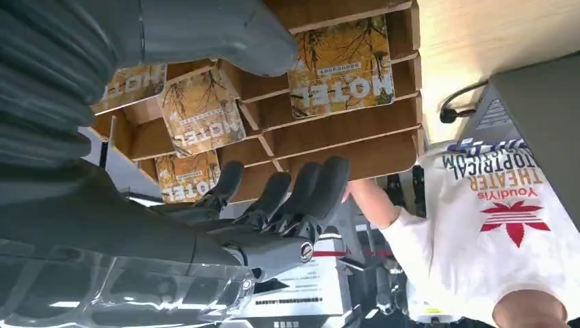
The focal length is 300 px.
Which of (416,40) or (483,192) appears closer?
(416,40)

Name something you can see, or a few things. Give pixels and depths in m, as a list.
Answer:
- rack [343,126]: 0.197 m

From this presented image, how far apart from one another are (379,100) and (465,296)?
2.575 ft

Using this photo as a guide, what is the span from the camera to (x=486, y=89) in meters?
0.361

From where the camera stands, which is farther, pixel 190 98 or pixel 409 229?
pixel 409 229

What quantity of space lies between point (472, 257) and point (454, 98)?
0.539 meters

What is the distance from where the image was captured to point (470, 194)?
0.796 m

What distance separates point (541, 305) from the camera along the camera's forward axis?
0.658 m

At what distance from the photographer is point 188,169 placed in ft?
0.727

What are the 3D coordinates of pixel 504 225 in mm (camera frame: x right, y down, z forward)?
(545, 151, 747)

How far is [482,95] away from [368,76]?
0.308 meters

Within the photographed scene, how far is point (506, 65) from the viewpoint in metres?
0.334

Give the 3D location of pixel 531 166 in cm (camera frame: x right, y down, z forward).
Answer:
(62.9, 0.1, 76.5)

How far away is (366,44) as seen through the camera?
151mm

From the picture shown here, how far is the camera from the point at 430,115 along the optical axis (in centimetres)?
43.5

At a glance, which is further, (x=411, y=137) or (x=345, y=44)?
(x=411, y=137)

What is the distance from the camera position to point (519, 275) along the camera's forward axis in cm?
70.0

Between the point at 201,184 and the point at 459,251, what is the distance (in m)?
0.762
